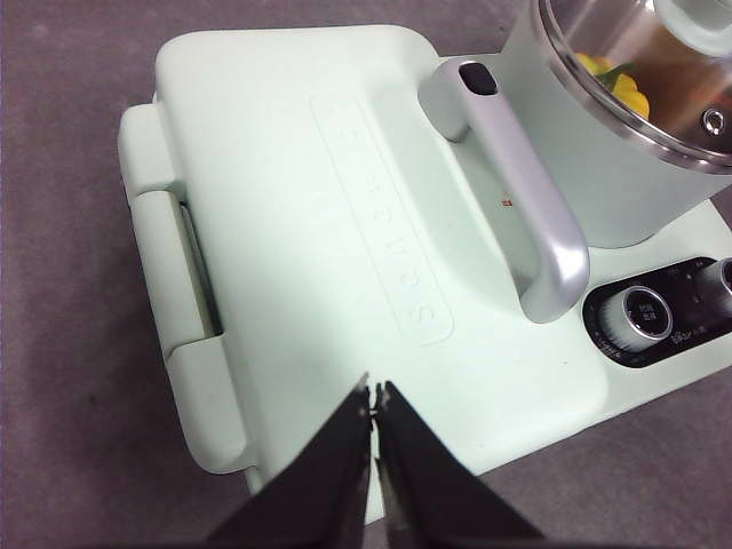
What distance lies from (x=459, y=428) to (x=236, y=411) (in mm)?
91

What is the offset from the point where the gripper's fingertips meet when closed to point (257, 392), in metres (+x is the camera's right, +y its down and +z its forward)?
(-0.046, 0.020, 0.072)

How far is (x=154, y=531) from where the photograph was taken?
25.0cm

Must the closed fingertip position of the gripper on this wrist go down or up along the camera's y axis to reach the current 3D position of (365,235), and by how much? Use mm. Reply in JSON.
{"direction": "up", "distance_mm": 46}

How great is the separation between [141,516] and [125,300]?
0.374 feet

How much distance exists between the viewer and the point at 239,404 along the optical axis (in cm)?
20.6

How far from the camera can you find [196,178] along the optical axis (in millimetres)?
241

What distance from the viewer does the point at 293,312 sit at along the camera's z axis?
0.221 meters

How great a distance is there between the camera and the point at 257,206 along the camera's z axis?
24.0 centimetres

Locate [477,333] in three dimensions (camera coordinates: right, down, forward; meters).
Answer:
(0.047, 0.027, 0.238)

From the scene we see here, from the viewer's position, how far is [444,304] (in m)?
0.240

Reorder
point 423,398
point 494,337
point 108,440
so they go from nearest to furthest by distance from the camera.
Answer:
point 423,398
point 494,337
point 108,440

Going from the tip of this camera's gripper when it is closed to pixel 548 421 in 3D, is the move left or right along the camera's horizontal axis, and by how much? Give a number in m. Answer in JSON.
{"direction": "right", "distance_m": 0.076}

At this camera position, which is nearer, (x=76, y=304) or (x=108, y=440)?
(x=108, y=440)

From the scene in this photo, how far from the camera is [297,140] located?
263 mm

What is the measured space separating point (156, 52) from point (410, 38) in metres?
0.187

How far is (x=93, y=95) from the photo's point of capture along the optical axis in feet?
1.133

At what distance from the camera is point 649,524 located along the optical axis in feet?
1.035

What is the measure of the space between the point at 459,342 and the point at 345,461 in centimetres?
15.5

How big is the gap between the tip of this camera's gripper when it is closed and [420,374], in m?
0.094

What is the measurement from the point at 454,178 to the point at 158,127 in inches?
5.95

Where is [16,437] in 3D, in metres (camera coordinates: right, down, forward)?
(-0.173, 0.079, 0.252)

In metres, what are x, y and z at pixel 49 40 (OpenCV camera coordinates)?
(-0.222, -0.161, 0.356)

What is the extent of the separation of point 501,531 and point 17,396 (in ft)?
0.900

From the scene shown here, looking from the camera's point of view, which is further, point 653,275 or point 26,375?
point 653,275

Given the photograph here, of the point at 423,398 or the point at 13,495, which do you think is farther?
the point at 13,495

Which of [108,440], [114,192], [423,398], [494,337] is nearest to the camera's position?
[423,398]
